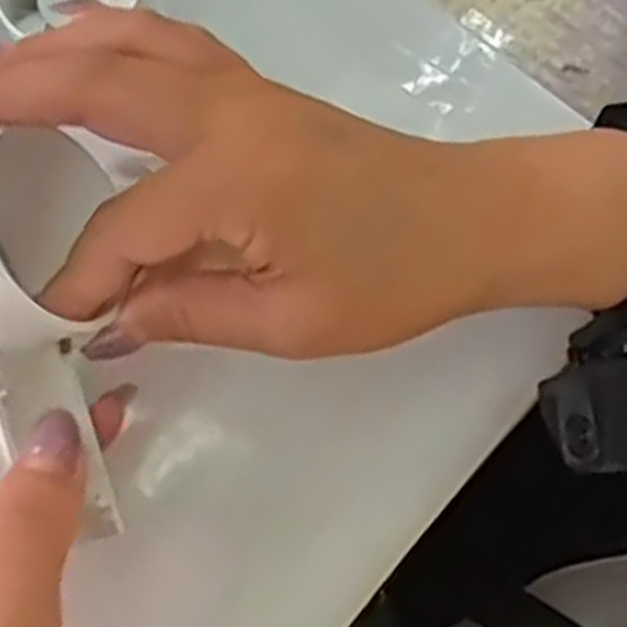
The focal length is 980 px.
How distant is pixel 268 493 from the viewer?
1.077 feet

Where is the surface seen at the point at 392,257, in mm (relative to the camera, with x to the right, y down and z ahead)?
(19, -14, 244)

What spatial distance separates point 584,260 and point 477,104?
11.8 cm

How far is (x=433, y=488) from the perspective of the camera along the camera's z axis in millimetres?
328

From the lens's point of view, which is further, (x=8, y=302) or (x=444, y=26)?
(x=444, y=26)

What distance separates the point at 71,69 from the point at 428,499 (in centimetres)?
17.9

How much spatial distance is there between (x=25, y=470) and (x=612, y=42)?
269mm

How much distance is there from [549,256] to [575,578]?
0.784 ft

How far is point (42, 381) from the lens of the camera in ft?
0.900

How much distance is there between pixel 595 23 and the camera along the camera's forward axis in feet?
1.232

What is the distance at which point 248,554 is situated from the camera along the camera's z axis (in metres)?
0.326

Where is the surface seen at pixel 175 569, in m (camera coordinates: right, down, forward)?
(-0.046, 0.084, 0.327)

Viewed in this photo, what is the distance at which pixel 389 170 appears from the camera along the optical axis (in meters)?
0.242

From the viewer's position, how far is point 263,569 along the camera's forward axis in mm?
325

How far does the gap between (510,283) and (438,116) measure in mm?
119

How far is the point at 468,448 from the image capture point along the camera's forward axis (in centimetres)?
32.9

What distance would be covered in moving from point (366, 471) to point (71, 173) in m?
0.138

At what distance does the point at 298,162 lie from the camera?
9.05 inches

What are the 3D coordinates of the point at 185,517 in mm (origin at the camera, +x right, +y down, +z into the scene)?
(-43, 68, 329)
